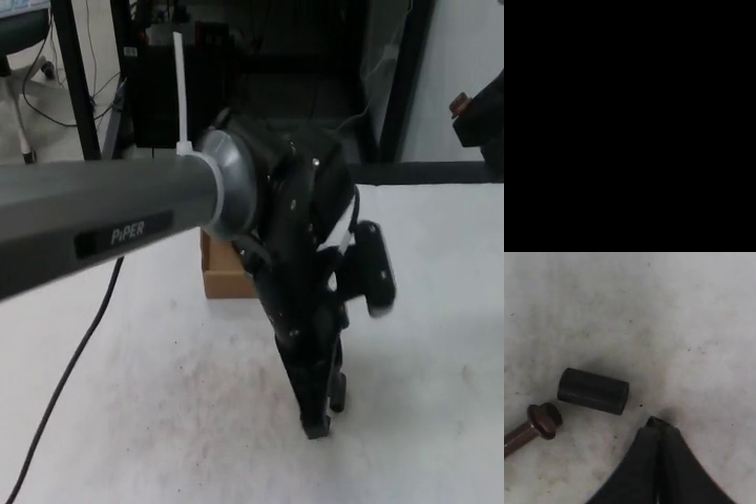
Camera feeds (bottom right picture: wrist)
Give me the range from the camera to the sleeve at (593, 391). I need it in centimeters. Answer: It's roughly 17.8 centimeters from the lens.
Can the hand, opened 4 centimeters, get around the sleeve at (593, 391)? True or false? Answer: True.
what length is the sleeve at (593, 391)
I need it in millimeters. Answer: That's around 36 millimeters.
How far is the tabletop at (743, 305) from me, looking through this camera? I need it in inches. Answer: The depth is 7.7 inches.
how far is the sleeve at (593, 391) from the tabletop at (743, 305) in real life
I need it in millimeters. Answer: My estimate is 95 millimeters.
